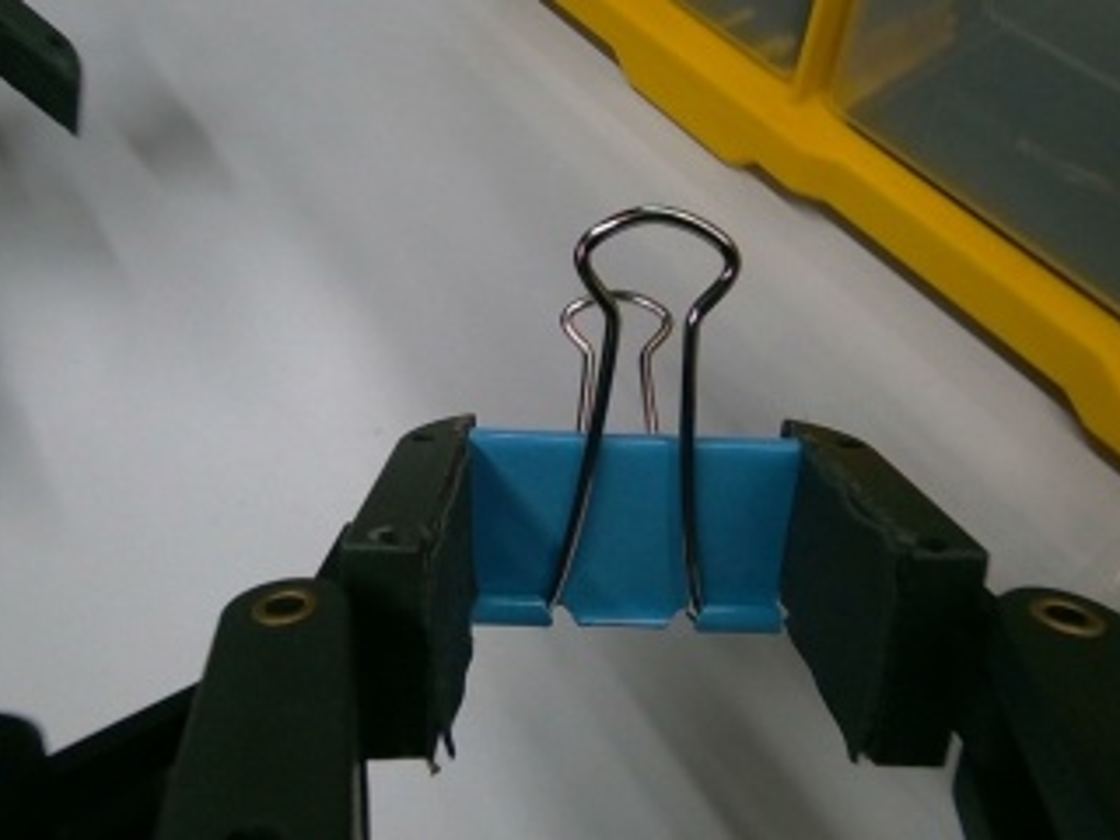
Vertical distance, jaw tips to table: 6.2 centimeters
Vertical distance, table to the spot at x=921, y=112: 3.9 centimeters
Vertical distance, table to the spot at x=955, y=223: 2.3 centimeters
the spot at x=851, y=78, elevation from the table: 3.6 centimeters
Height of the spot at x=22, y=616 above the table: 0.0 centimeters
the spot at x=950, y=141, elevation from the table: 3.6 centimeters
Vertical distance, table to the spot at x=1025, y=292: 2.3 centimeters
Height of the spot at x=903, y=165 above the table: 2.3 centimeters
